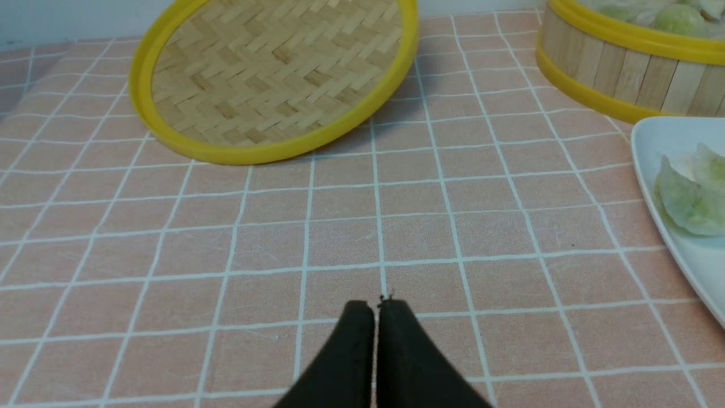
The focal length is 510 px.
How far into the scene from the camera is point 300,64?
46.3 cm

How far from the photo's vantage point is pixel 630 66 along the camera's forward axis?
1.271 feet

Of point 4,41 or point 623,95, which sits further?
point 4,41

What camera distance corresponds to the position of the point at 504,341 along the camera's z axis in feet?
0.882

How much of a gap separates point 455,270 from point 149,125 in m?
0.275

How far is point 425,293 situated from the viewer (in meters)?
0.295

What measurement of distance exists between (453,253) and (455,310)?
0.043 metres

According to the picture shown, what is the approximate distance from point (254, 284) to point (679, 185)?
0.258 m

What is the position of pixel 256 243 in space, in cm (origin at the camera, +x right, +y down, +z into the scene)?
(-7.0, 2.1, 33.2)

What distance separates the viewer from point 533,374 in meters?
0.254

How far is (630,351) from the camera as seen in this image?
0.856 feet

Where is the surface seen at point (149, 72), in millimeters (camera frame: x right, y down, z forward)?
(-189, -121, 452)

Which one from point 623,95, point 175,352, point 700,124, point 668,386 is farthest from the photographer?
point 623,95

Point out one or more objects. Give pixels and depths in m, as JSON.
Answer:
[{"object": "plate", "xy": [657, 133], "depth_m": 0.361}]

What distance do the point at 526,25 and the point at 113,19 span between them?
46.7 cm

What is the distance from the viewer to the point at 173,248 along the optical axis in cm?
33.2

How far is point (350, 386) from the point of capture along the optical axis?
7.9 centimetres

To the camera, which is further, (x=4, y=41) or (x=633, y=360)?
(x=4, y=41)
